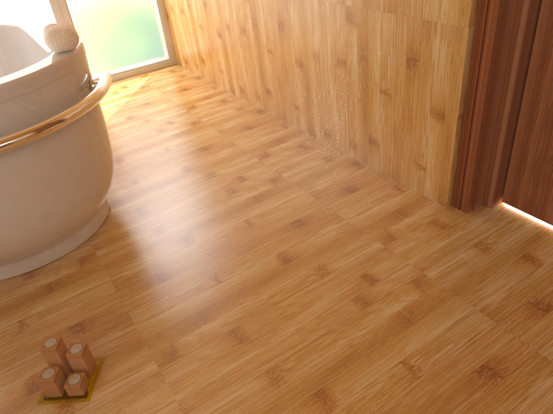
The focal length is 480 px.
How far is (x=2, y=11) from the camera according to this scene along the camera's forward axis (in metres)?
2.97

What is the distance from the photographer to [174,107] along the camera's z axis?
116 inches

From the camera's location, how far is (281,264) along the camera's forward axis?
1.63 m

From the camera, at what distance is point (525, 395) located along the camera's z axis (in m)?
1.15

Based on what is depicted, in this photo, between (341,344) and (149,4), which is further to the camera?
(149,4)

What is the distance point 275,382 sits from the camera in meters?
1.25

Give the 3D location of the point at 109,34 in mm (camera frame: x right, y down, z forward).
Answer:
(-1173, -1214, 3360)

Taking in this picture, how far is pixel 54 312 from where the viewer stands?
1.54 meters

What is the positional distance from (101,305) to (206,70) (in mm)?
2110

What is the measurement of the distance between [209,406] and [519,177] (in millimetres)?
1266

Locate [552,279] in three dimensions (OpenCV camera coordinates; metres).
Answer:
(0.84, 0.22, 1.45)

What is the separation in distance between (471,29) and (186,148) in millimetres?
1463

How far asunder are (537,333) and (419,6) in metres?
1.06

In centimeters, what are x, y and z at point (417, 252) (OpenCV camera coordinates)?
(47, 15, 161)

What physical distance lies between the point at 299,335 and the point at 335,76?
1.19 m

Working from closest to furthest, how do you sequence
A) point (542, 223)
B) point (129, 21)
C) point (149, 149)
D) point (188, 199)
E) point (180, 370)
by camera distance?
point (180, 370) < point (542, 223) < point (188, 199) < point (149, 149) < point (129, 21)

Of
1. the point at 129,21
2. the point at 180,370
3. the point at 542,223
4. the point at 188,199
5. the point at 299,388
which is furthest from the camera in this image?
the point at 129,21

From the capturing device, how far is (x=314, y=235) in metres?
1.74

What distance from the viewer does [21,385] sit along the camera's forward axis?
1.32 metres

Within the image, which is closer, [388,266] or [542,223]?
[388,266]

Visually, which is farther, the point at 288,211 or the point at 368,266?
the point at 288,211

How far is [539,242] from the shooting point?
1.59 meters

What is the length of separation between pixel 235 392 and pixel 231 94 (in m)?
2.16
